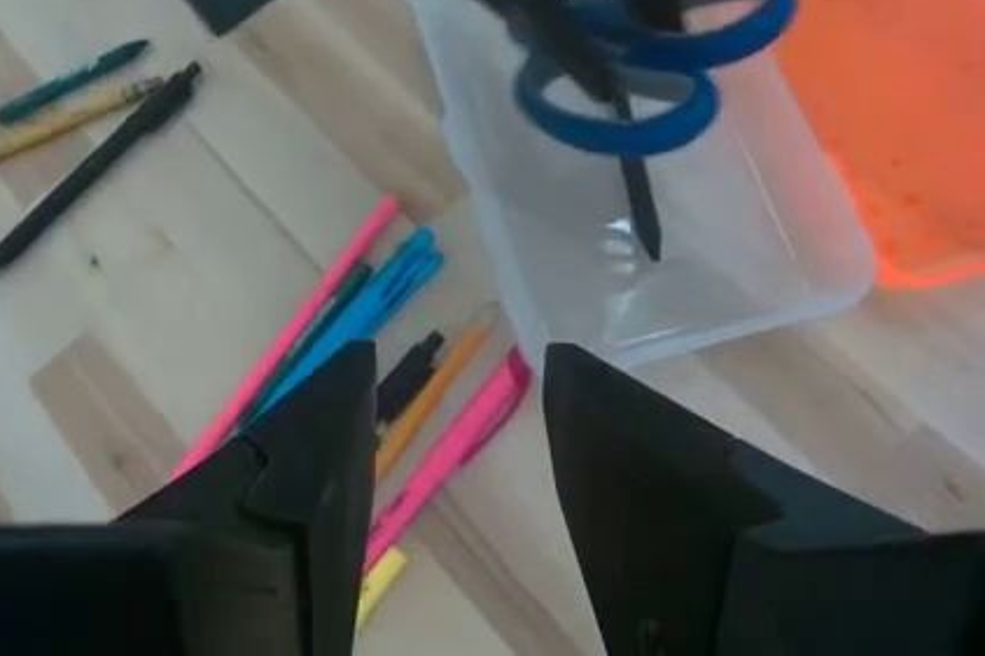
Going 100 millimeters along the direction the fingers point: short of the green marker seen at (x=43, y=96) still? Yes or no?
Yes.
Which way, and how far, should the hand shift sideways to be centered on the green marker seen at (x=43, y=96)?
Left: 189 millimeters.
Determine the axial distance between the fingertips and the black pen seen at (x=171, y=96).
~280 millimeters.
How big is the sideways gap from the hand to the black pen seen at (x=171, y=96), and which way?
Left: 119 millimeters.
